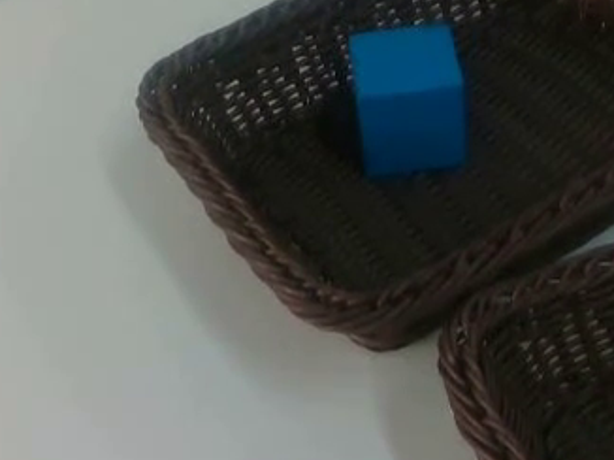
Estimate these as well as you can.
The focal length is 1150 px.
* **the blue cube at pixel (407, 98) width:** 49 millimetres
